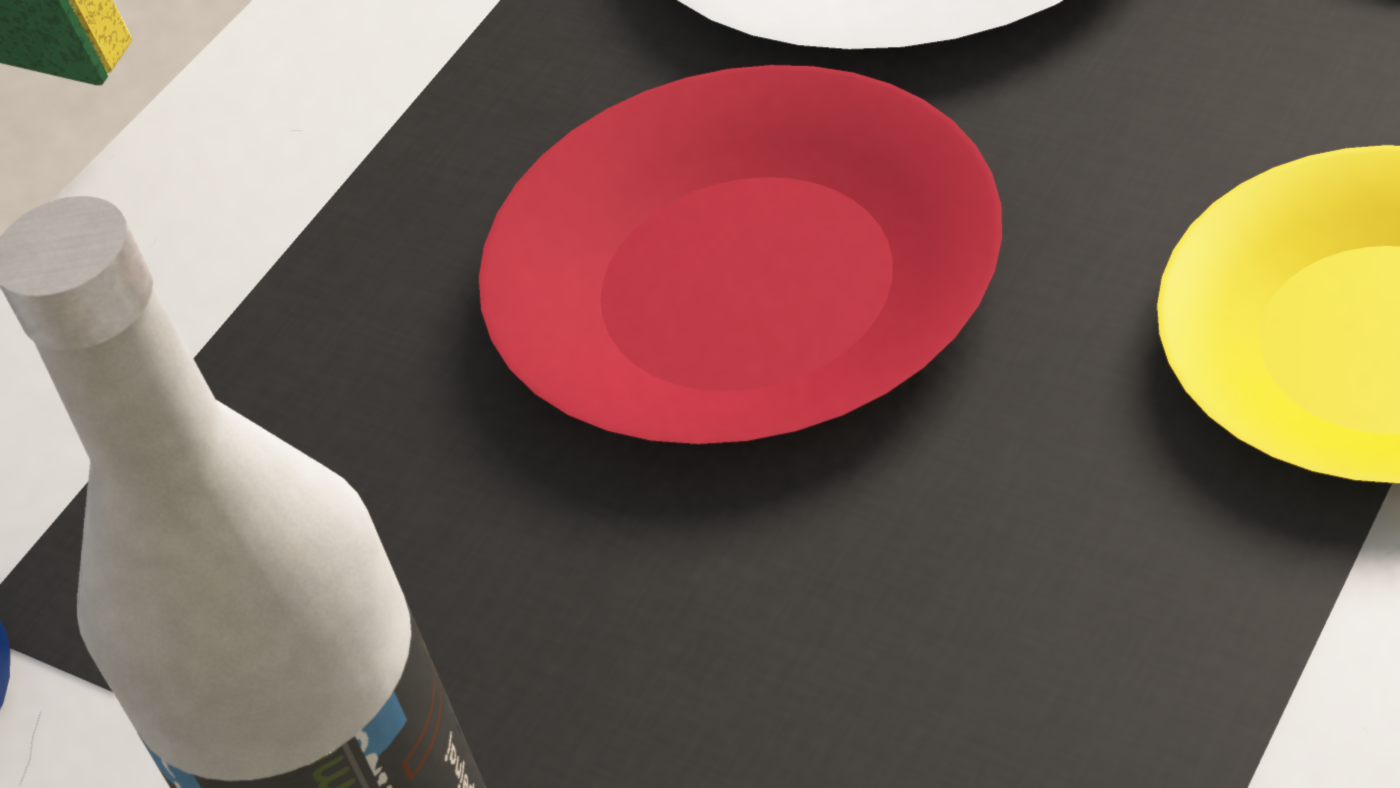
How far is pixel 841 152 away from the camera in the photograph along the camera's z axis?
93.5 cm

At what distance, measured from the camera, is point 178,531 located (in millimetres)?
569

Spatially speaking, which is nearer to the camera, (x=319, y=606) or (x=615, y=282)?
(x=319, y=606)

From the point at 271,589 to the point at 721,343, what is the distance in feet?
1.087

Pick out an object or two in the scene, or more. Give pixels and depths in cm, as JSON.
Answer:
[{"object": "plate", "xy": [740, 254], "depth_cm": 91.6}]

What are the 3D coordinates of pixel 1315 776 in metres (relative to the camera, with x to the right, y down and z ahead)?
(0.183, 0.114, 0.735)

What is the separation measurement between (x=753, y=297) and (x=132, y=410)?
1.261 feet

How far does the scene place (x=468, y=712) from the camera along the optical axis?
80.3 centimetres

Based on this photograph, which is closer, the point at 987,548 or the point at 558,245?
the point at 987,548

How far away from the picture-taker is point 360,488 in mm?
876

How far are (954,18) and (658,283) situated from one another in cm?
16.6

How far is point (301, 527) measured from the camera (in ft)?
1.927

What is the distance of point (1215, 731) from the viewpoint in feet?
2.462

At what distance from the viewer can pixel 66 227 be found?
20.93 inches

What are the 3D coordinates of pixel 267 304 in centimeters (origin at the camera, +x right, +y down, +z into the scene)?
(-16.6, -3.4, 94.8)

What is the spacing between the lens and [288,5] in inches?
42.24

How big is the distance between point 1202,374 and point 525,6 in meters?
0.362

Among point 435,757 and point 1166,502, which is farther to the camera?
point 1166,502
